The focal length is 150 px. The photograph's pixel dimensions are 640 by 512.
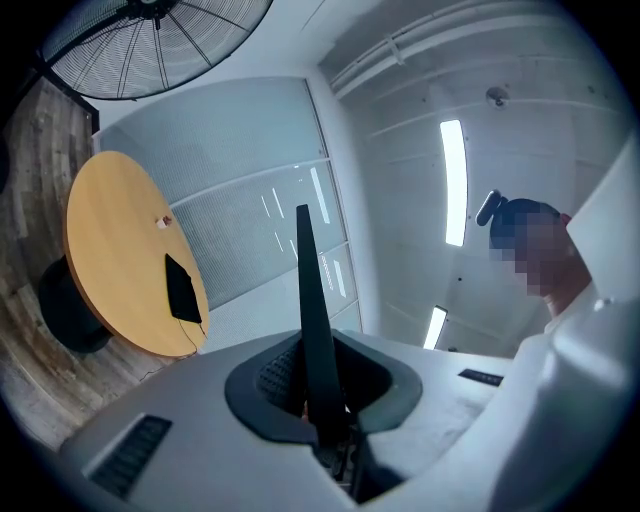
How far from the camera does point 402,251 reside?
264.7 centimetres

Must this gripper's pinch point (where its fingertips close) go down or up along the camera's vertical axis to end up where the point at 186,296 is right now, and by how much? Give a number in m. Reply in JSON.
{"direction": "down", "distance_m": 0.149}

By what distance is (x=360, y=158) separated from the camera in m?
1.79

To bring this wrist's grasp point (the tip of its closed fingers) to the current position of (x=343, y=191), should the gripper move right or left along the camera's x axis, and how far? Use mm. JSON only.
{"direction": "right", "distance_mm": 309}

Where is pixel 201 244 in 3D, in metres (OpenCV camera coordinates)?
(-1.092, -0.120, 1.207)

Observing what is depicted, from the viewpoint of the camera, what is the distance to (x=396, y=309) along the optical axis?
317.0 cm

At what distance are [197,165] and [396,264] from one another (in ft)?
10.71

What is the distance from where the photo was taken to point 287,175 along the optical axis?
4.742 feet

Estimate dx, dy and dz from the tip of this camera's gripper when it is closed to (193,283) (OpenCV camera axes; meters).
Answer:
(-0.798, 0.113, 0.681)

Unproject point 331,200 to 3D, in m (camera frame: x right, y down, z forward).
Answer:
(0.162, -0.692, 1.762)

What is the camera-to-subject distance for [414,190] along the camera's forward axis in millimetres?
2073

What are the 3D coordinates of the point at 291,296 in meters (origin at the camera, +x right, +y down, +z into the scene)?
(-0.325, 0.480, 1.794)

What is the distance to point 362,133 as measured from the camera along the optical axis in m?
1.69

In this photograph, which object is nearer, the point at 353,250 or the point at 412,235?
the point at 353,250

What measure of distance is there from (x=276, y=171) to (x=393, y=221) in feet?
6.54

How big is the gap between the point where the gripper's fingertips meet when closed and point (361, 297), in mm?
2533

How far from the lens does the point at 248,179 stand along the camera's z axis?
4.189ft

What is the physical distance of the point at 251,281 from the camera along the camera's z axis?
1.52 meters

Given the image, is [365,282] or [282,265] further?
[365,282]

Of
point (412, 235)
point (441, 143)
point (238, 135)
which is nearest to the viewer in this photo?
point (238, 135)

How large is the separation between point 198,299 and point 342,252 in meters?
1.68

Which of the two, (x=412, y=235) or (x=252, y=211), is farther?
(x=412, y=235)

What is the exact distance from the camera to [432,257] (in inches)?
85.07

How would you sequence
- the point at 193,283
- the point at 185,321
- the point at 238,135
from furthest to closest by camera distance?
the point at 238,135
the point at 193,283
the point at 185,321

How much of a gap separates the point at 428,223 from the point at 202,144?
3.01 meters

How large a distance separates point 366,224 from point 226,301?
2.05 meters

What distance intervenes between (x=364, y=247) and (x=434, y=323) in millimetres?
1535
